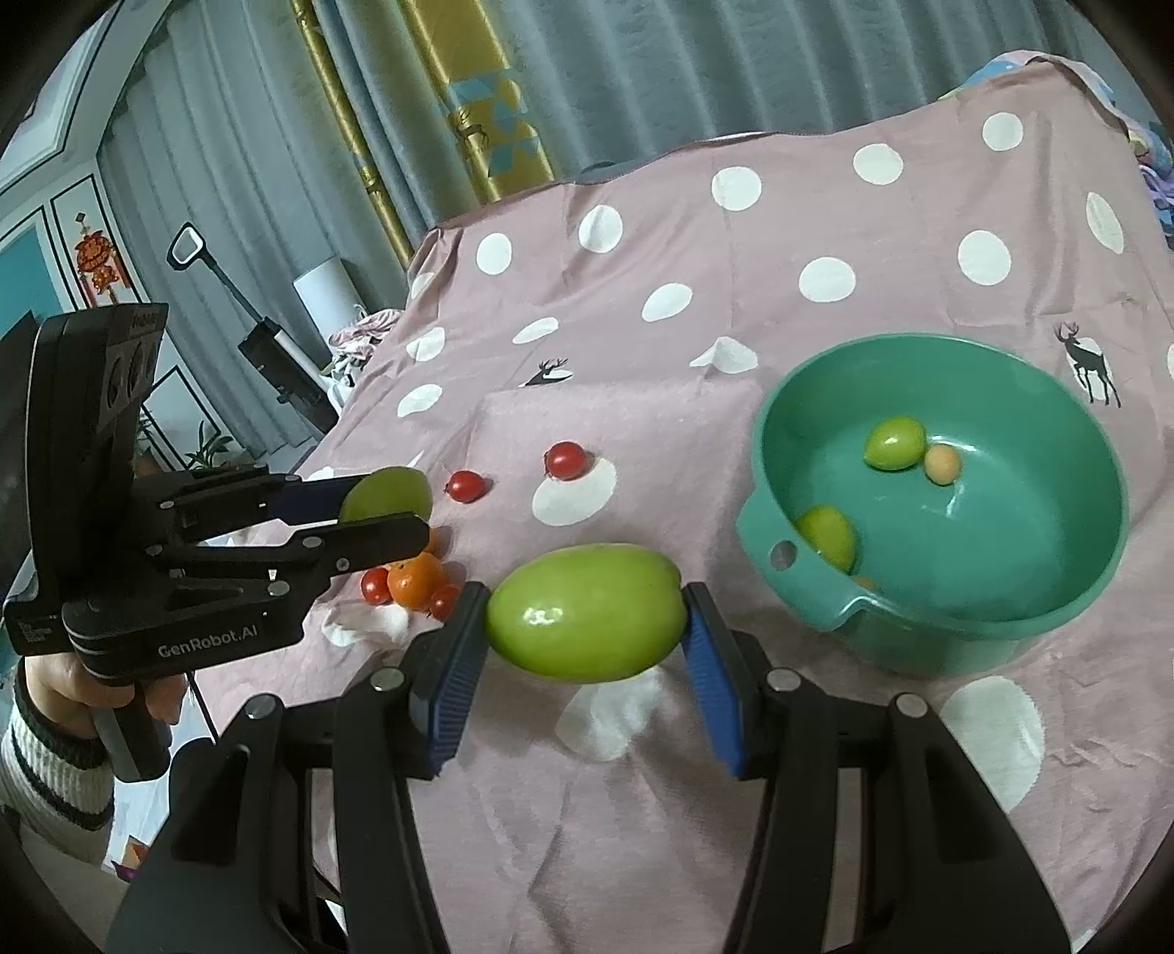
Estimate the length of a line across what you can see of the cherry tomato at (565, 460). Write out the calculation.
Actual size ≈ 3.6 cm
Edges: (544, 460), (590, 460)
Size in pixels = 590 - 544 = 46 px
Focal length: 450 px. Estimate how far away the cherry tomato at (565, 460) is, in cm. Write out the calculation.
Depth = focal length * actual size / size in pixels = 450 * 3.6 / 46 = 35.2 cm
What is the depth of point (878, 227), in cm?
38.4
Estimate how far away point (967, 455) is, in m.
0.21
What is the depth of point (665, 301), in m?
0.53
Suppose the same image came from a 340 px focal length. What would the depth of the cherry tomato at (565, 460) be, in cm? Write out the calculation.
Depth = focal length * actual size / size in pixels = 340 * 3.6 / 46 = 26.6 cm
